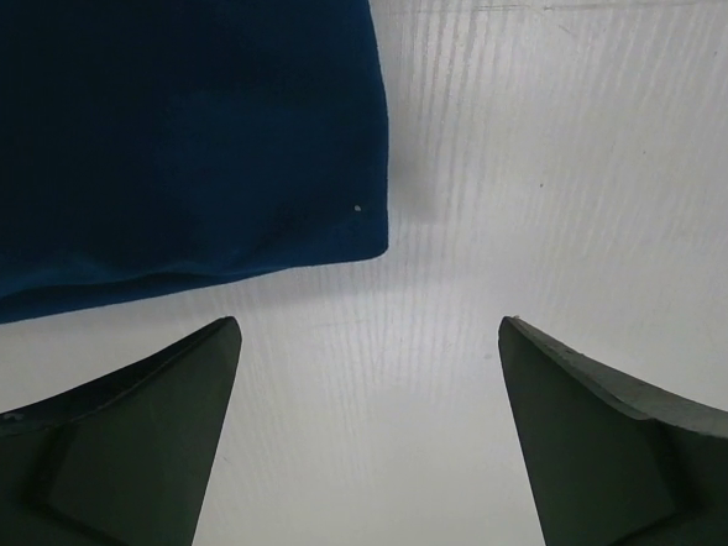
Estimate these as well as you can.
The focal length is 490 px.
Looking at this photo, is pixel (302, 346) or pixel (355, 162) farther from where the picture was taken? Pixel (302, 346) is farther.
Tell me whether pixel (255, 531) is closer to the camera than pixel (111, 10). No
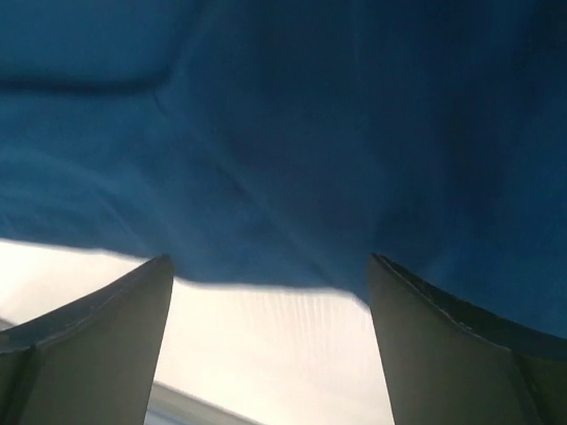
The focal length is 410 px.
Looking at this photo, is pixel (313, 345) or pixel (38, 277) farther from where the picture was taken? Pixel (38, 277) is farther.
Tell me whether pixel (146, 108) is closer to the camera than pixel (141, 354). No
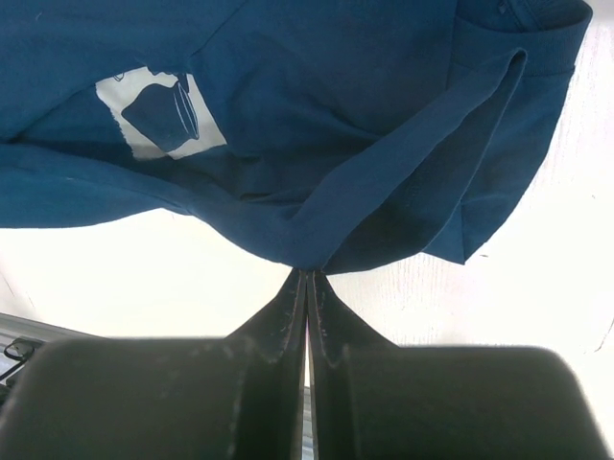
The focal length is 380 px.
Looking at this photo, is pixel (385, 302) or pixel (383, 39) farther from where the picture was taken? Pixel (385, 302) is farther.
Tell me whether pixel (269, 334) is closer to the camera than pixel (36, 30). Yes
